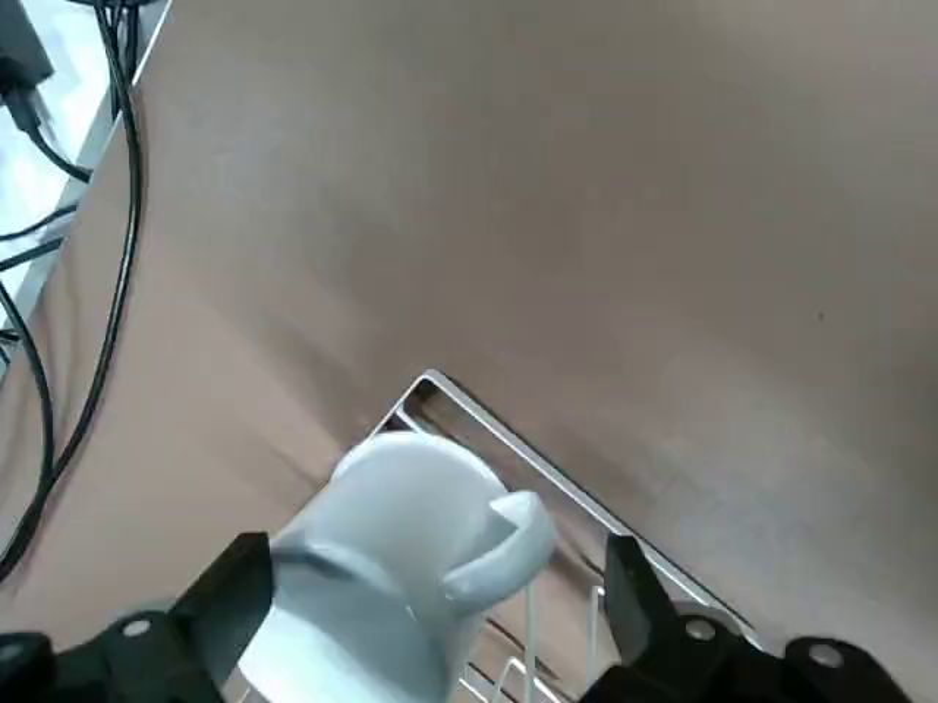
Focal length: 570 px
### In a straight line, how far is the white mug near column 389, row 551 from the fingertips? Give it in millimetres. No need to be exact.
16 mm

